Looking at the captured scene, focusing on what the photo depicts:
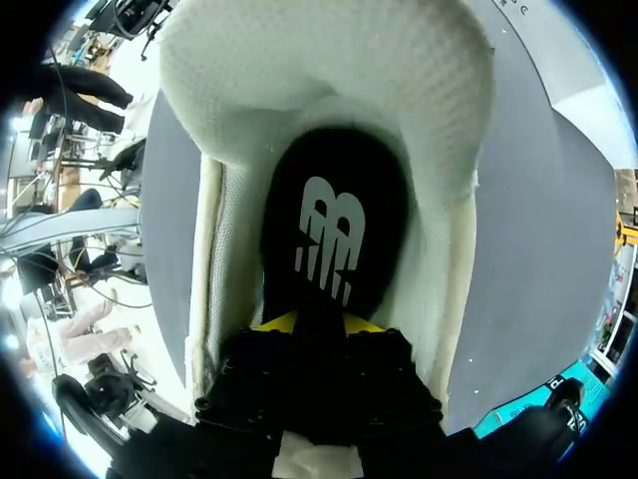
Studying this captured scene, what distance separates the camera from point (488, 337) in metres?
0.117

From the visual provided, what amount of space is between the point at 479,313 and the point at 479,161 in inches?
4.32

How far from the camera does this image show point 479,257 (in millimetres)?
113

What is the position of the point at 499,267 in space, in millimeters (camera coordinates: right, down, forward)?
(130, 24, 110)

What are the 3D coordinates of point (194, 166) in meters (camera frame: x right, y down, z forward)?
(-0.098, -0.054, 0.137)

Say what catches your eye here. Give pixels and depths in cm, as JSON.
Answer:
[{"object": "dark insole", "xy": [333, 234], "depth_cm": 9.1}]

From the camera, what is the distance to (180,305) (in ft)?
0.521

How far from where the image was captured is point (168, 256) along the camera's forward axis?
0.504ft

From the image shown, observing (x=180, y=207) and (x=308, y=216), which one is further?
(x=180, y=207)

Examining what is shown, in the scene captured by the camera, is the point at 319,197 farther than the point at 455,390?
No

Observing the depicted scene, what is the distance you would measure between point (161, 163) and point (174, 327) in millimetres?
164

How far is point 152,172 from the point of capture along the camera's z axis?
147 mm

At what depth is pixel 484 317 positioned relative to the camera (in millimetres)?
116

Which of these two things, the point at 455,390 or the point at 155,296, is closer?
the point at 455,390

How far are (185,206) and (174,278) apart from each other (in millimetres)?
68

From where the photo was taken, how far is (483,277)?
11.4cm

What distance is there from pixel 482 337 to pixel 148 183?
1.077 ft

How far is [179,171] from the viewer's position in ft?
0.461
